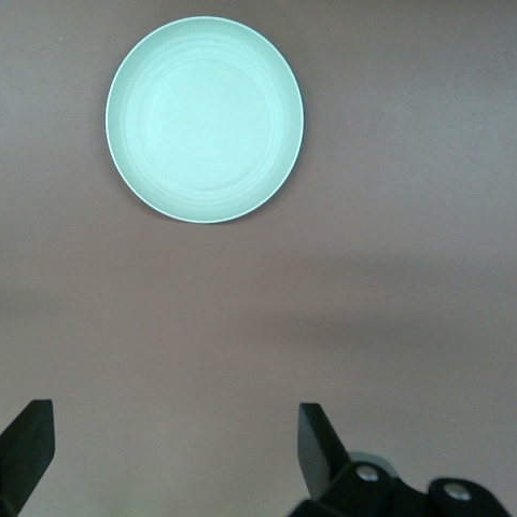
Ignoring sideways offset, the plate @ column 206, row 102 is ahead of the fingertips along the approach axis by 349 millimetres.
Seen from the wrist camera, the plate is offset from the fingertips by 13 millimetres to the right.
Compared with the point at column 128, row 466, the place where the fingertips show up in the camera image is higher.
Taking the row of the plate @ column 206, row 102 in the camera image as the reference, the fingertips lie below it.
